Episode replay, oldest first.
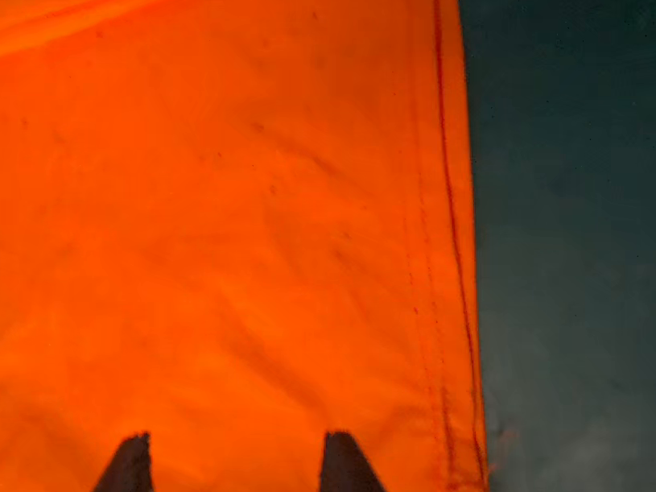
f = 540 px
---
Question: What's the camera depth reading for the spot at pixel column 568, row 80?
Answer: 7.3in

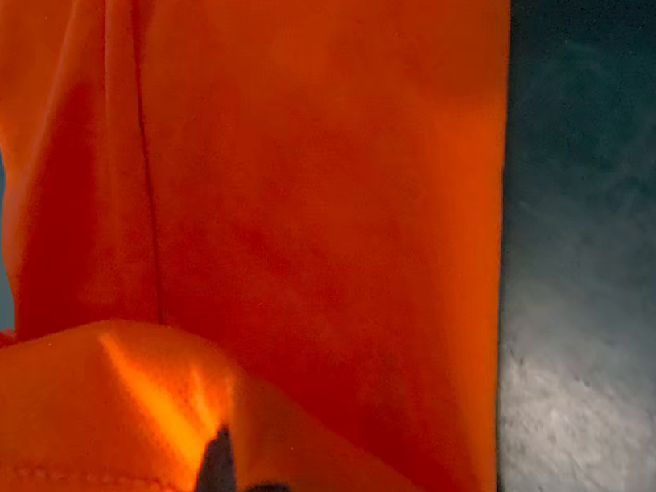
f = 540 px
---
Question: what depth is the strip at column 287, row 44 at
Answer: 6.0in

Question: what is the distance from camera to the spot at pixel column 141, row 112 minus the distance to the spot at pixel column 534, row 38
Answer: 1.0in

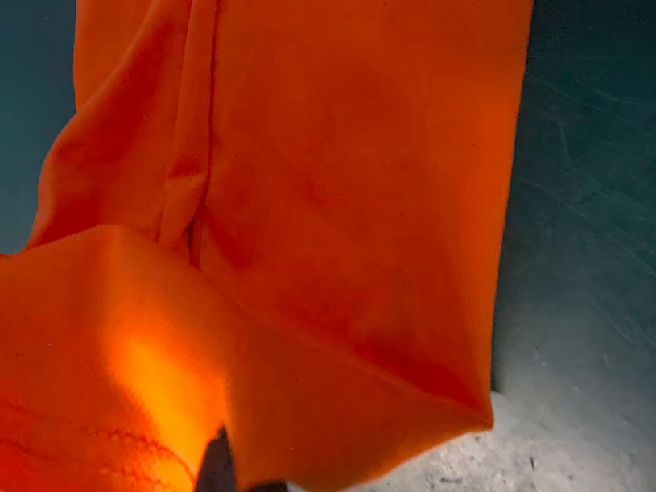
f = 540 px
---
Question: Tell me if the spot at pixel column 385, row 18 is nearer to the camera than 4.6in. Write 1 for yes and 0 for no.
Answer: 0

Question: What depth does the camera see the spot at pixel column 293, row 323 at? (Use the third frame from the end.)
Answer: 8.3in

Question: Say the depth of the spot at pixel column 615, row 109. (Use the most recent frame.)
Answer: 7.5in

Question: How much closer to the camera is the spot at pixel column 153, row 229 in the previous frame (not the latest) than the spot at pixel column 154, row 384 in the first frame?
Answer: 1.5in

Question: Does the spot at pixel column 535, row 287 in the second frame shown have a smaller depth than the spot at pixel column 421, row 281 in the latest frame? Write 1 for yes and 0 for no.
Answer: 1

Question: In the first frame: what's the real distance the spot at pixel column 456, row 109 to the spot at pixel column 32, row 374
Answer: 8.0in

